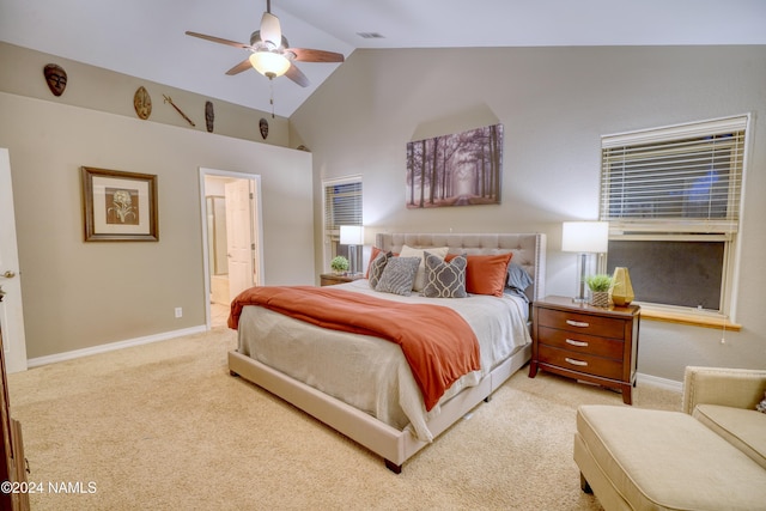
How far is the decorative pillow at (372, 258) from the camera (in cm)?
420.5
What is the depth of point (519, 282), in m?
3.256
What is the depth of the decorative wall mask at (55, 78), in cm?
369.1
